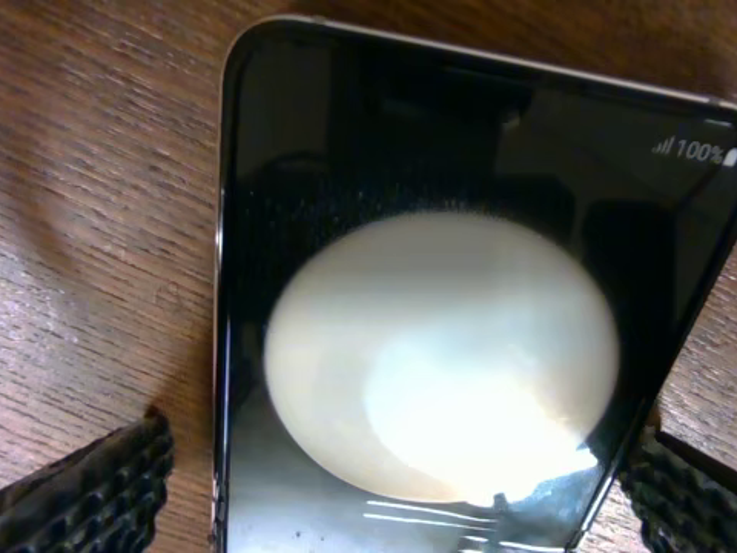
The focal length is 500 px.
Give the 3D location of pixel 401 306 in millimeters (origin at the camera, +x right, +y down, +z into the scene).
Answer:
(5, 5, 78)

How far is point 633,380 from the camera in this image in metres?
0.083

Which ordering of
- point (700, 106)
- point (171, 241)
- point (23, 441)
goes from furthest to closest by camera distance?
point (23, 441) → point (171, 241) → point (700, 106)

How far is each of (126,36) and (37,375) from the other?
66mm

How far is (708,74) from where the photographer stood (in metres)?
0.068

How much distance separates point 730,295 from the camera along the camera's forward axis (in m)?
0.083

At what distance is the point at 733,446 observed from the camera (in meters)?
0.097

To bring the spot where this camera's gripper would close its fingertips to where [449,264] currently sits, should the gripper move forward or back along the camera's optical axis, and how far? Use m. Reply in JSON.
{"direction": "back", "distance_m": 0.020}

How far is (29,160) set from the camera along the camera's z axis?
8.1cm

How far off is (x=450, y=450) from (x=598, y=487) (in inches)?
1.30

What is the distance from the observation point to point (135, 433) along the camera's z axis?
3.55 inches

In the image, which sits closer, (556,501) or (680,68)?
(680,68)

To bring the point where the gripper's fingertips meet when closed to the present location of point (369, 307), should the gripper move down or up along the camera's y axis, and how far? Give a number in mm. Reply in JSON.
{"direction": "up", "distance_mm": 29}

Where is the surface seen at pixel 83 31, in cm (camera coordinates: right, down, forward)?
(-4.0, -3.5, 7.3)

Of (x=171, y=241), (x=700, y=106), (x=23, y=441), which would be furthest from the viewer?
(x=23, y=441)

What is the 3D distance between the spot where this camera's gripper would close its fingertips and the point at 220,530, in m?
0.044

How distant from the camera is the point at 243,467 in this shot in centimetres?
9.8

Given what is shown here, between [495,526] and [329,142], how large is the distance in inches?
3.20

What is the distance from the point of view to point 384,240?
7.5 centimetres

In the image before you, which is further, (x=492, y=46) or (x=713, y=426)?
(x=713, y=426)

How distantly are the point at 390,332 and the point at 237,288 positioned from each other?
0.026 meters

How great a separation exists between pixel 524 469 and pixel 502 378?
0.072 ft

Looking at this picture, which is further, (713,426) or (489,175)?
(713,426)

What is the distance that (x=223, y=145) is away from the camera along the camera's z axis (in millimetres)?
73

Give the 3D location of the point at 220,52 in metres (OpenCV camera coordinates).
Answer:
(-0.021, -0.032, 0.073)

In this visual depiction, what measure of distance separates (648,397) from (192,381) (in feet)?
0.277

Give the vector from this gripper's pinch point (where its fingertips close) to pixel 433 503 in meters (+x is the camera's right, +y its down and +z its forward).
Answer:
(0.006, 0.010, 0.001)
